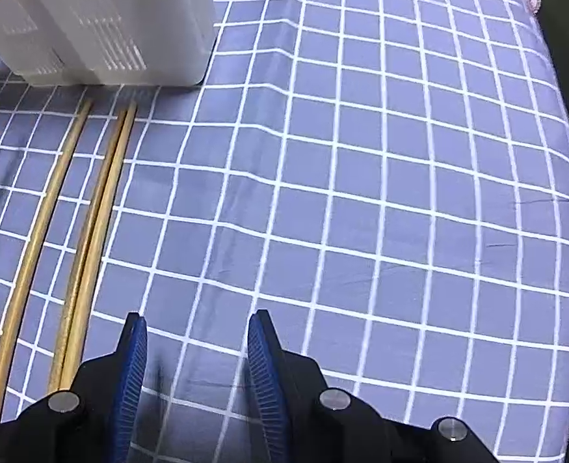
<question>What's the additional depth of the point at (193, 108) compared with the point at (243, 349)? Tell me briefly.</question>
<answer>Around 4.2 centimeters deeper.</answer>
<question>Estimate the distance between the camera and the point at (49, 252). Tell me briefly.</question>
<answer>Looks like 18.5 centimeters.</answer>
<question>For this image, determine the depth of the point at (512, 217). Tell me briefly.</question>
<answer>Somewhere near 19.0 centimeters.</answer>
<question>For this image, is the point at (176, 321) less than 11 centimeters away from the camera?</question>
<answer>No.</answer>
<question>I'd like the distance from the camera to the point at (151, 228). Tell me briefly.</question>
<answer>Around 18.9 centimeters.</answer>
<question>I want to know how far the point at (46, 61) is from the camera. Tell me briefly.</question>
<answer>Estimated at 19.5 centimeters.</answer>
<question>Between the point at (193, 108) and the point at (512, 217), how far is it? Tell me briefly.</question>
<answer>~18.5 centimeters</answer>
